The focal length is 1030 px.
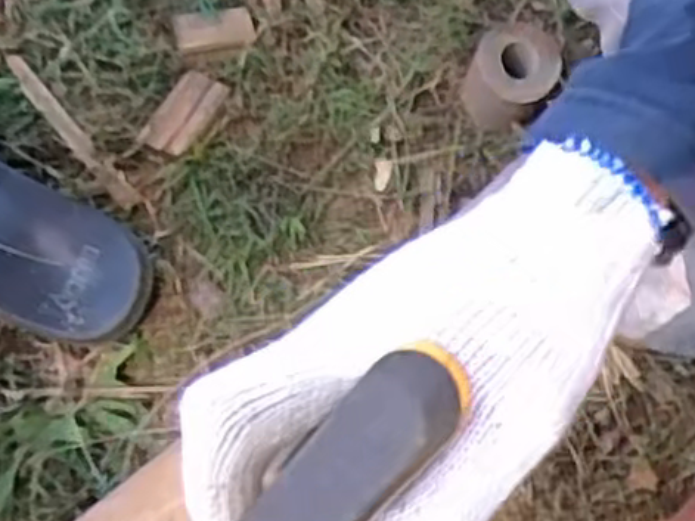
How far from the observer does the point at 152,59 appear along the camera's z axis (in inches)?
28.78

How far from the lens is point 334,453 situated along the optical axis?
26.3cm

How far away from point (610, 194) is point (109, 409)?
42.5 centimetres

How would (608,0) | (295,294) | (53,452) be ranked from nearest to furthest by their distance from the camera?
(608,0) < (53,452) < (295,294)

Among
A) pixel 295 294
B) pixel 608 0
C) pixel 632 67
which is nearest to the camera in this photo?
pixel 632 67

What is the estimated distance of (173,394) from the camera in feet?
2.092

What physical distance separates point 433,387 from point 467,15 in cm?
55.4

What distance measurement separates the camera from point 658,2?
32.9 centimetres

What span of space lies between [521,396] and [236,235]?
0.436 metres

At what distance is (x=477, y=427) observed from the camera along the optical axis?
0.908 ft

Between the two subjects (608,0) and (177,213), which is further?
(177,213)

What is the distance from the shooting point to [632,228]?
30.2 cm

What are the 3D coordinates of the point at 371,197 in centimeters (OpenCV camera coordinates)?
(1.7, -4.4, 71.5)

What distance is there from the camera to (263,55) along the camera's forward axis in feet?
2.442

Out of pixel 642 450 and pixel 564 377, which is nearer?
pixel 564 377

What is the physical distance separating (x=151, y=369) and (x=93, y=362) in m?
0.037

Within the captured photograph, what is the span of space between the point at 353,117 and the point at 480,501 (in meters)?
0.482

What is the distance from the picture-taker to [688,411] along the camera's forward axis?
65.9 cm

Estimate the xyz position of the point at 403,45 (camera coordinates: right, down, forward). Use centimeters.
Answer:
(4.2, -16.0, 76.0)

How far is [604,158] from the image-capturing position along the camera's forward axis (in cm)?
30.4

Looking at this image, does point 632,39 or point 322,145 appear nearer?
point 632,39

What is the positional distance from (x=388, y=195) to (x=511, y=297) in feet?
1.424

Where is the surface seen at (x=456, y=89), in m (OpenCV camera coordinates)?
(0.081, -0.127, 0.754)
